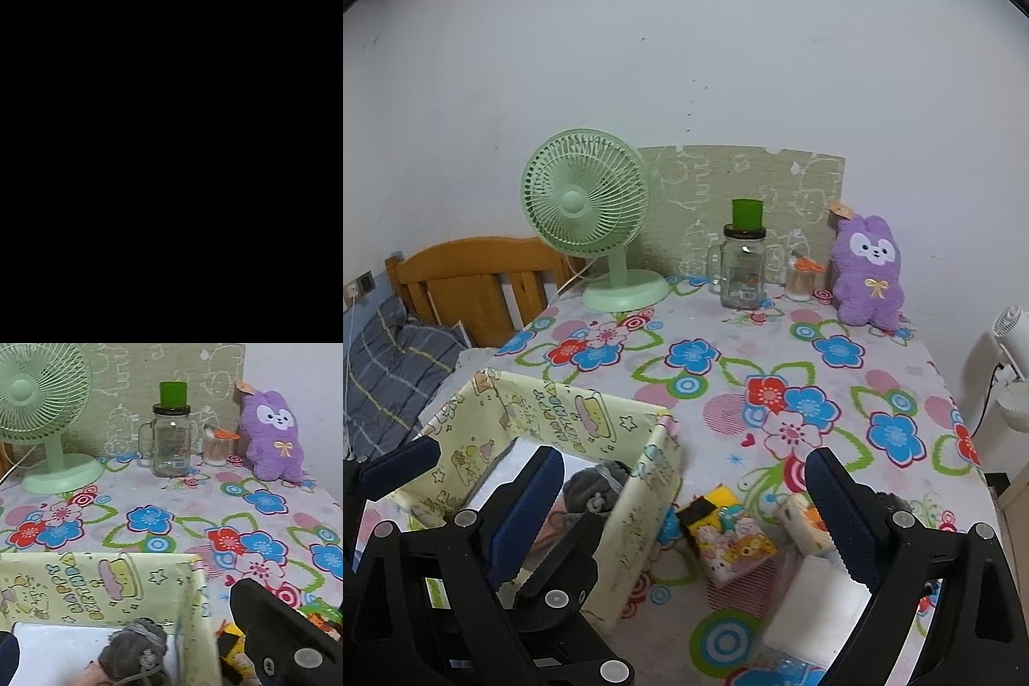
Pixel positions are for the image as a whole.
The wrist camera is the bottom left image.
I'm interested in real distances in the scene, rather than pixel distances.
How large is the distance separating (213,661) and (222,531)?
11.38 inches

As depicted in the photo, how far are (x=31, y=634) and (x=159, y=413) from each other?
16.80 inches

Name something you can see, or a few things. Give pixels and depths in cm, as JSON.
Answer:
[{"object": "pale yellow cartoon-print fabric box", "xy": [85, 586], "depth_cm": 22.8}]

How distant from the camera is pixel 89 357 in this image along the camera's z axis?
1.825 ft

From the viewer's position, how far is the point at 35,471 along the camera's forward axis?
1.843 feet

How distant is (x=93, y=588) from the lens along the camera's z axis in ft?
0.75

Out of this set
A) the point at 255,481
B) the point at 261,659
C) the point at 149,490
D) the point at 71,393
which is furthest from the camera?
the point at 255,481

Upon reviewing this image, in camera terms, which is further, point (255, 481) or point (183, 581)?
point (255, 481)

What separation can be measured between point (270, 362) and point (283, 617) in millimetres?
691

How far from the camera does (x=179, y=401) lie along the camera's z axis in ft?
1.68

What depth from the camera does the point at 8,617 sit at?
0.774 feet

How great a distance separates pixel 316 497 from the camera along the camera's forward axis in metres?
0.55

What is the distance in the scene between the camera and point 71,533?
0.41 meters

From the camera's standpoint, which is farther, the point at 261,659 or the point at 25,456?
the point at 25,456

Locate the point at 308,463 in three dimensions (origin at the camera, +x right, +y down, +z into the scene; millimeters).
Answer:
(391, -152, 747)

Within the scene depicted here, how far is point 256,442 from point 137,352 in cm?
32.1

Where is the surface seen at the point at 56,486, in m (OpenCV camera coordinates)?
(-0.217, -0.057, 0.517)

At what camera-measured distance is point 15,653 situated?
0.09 m
